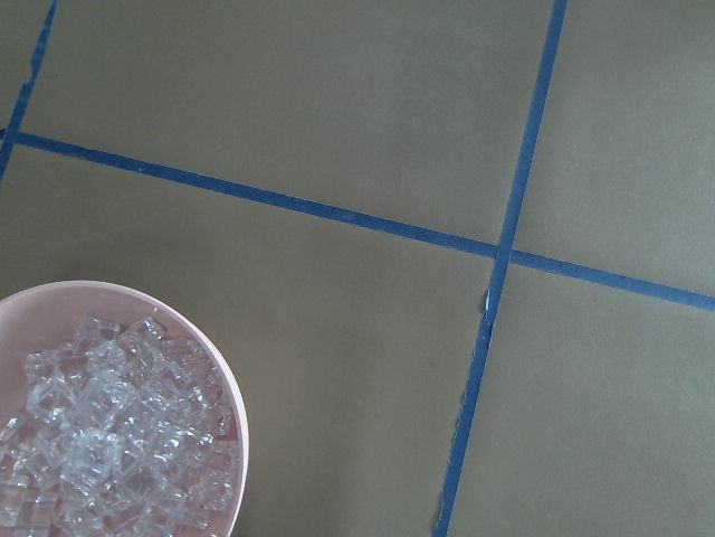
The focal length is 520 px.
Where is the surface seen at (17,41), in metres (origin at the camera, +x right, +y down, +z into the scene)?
(-0.284, -0.187, 0.427)

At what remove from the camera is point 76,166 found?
41.1cm

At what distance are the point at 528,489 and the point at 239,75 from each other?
383 millimetres

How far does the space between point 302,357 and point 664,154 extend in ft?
1.034

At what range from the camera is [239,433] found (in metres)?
0.288

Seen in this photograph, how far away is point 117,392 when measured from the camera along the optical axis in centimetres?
33.9

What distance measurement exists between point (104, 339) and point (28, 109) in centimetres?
21.2

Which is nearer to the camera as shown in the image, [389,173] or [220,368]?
[220,368]

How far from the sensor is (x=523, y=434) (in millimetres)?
373

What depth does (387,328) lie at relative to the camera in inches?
15.19

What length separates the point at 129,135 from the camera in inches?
16.24

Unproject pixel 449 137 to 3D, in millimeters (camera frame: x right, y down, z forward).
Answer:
(71, -101, 402)

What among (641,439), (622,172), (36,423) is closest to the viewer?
(36,423)

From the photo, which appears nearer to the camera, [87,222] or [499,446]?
[499,446]

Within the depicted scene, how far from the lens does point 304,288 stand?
0.392m

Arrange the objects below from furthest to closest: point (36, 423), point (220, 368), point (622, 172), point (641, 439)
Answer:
point (622, 172) > point (641, 439) > point (36, 423) > point (220, 368)

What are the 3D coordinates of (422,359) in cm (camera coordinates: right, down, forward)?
(4.7, 6.9, 38.2)

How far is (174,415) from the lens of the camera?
34.1 centimetres

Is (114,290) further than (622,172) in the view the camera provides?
No

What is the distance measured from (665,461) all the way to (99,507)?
0.389 m

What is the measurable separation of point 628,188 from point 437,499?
271 millimetres

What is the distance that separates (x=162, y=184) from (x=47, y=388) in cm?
16.8

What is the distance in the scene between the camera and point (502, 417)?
37.5 cm
